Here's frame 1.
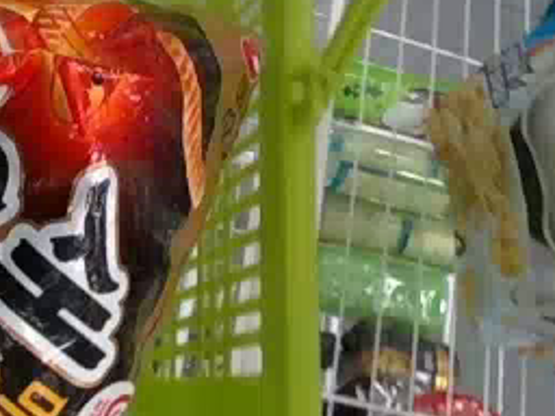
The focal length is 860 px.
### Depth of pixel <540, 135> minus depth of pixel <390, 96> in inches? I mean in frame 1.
Around -13.3 inches

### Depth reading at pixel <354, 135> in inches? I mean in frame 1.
Around 30.7 inches

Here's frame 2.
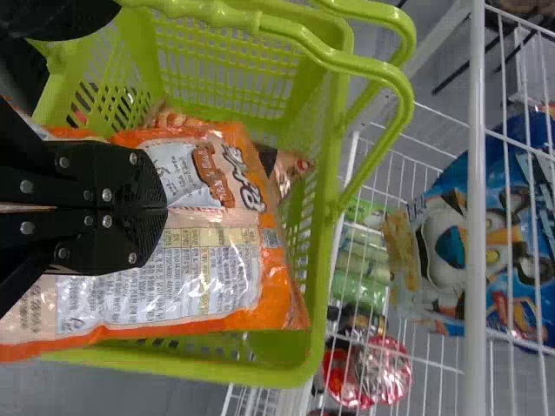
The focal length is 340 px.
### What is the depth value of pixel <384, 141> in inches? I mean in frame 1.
Around 30.7 inches

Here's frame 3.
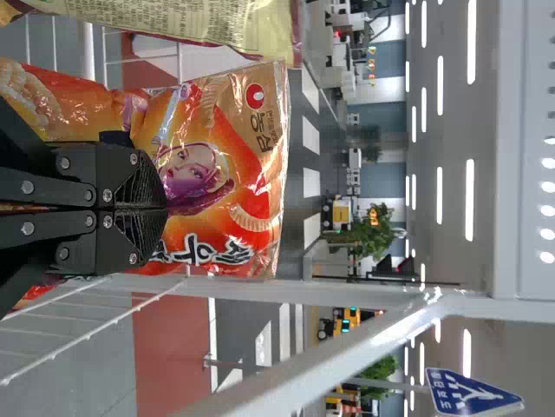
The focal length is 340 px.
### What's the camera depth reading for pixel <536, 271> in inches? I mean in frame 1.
Around 18.9 inches

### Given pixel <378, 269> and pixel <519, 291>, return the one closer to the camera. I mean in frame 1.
Pixel <519, 291>

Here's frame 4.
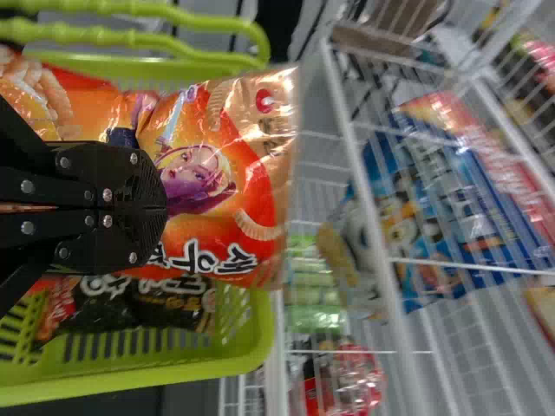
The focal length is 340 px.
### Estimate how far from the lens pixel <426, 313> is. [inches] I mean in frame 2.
Around 17.8 inches

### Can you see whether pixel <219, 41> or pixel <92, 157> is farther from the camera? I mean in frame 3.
Pixel <219, 41>

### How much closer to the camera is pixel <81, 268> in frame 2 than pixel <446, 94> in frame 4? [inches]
14.6 inches

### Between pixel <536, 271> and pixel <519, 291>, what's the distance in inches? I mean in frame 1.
Around 0.7 inches

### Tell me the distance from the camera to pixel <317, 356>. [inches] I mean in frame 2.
Around 10.1 inches

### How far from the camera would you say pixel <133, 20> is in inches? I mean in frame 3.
Around 9.5 inches

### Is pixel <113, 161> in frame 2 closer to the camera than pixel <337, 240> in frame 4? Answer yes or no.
Yes

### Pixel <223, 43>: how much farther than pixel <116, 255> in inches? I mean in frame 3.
Around 4.9 inches

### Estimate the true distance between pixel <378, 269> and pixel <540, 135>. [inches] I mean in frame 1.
Around 12.4 inches

